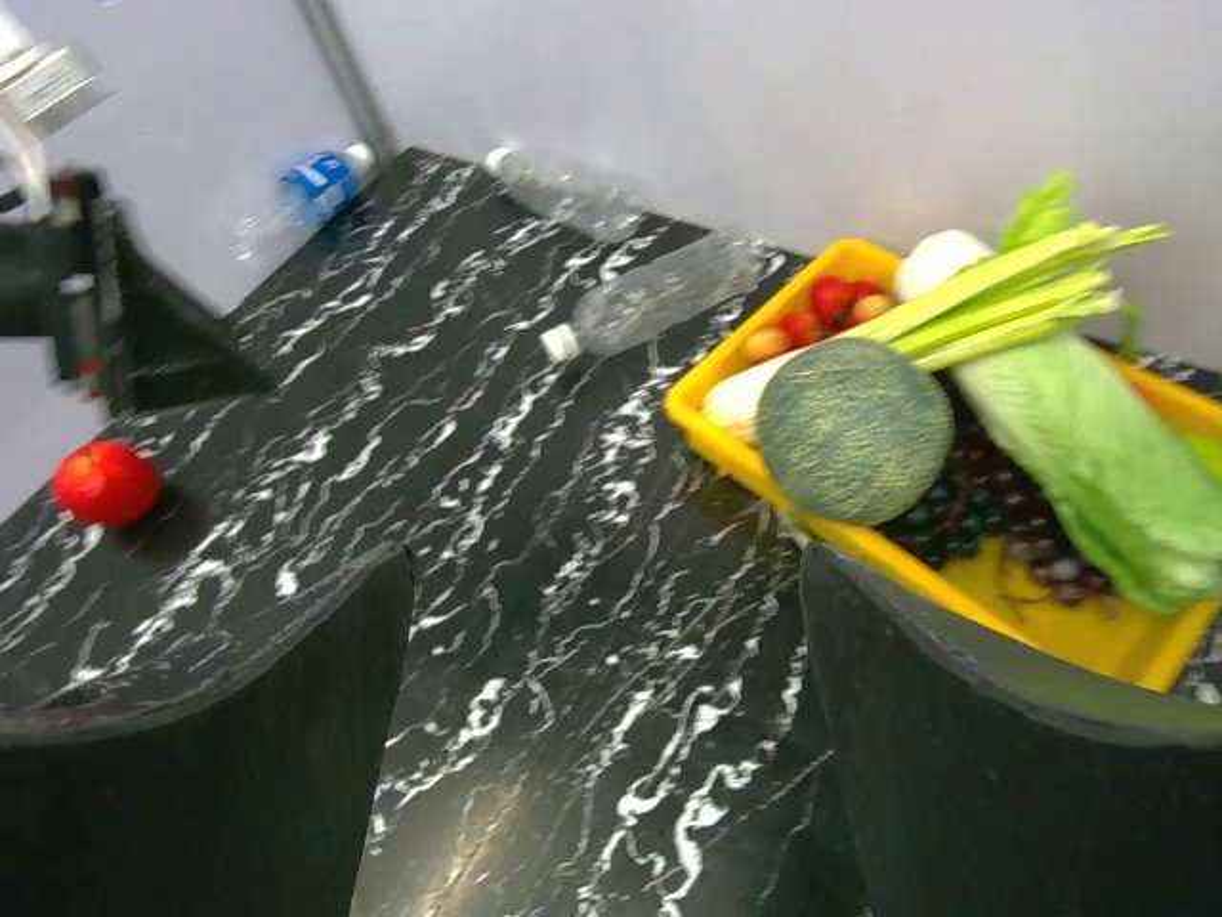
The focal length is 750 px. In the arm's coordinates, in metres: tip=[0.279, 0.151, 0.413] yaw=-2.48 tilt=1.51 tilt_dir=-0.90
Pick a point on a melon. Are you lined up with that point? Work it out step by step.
Melon: at (854, 428)
Going straight down, the gripper lands at: (721, 870)
Error right in the image ≈ 0.103 m
Error up in the image ≈ 0.199 m
Image right, in the arm's axes = (cos(yaw), sin(yaw)) = (cos(-2.48), sin(-2.48)) = (-0.789, -0.614)
Image up, in the arm's axes = (-sin(yaw), cos(yaw)) = (0.614, -0.789)
Move = error right * image right + error up * image up = 0.103 * (-0.789, -0.614) + 0.199 * (0.614, -0.789) = (0.041, -0.220) m
Goal = tip + move = (0.279, 0.151) + (0.041, -0.220) = (0.320, -0.069) m
Distance to move = sqrt(0.041^2 + (-0.220)^2) = 0.224 m
Lined up (within 0.02 m)? 0.224 >= 0.02, so no
